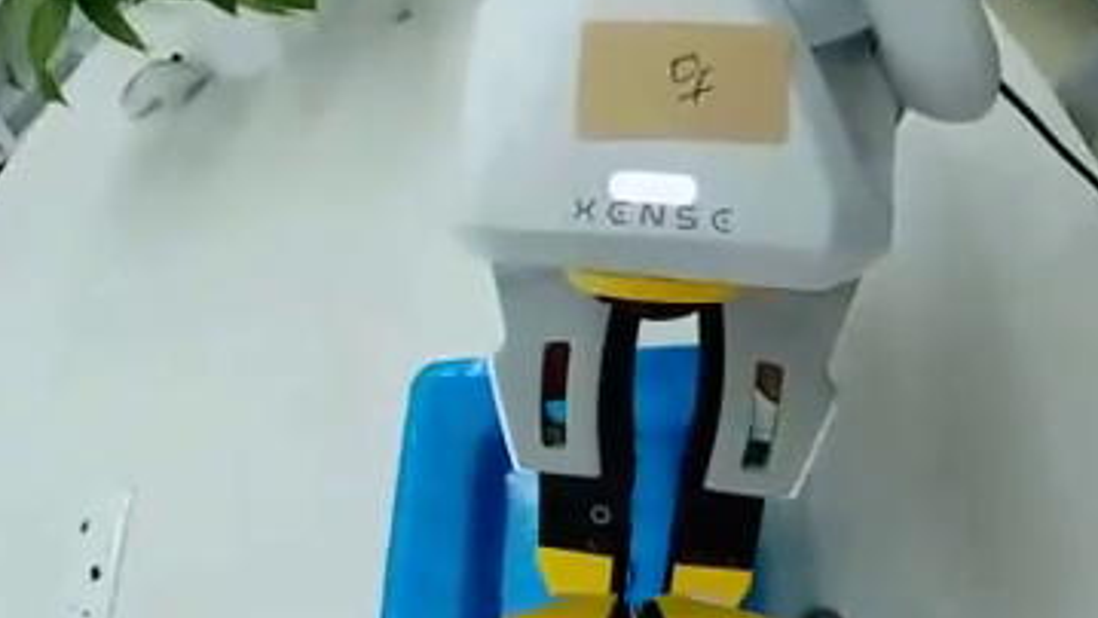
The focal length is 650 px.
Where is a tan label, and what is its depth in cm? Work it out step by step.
Location: (656, 81)
Opposite edges: (578, 79), (789, 86)
Apparent size = sqrt((789 - 578)^2 + (86 - 79)^2) = 211 px
Physical size: about 2.6 cm
Distance = focal length * physical size / apparent size = 650 * 2.6 / 211 = 8.0 cm
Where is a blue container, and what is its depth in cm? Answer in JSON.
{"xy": [466, 576], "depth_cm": 22.9}
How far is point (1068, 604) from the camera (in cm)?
19.1
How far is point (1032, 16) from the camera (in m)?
1.561
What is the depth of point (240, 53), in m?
0.508
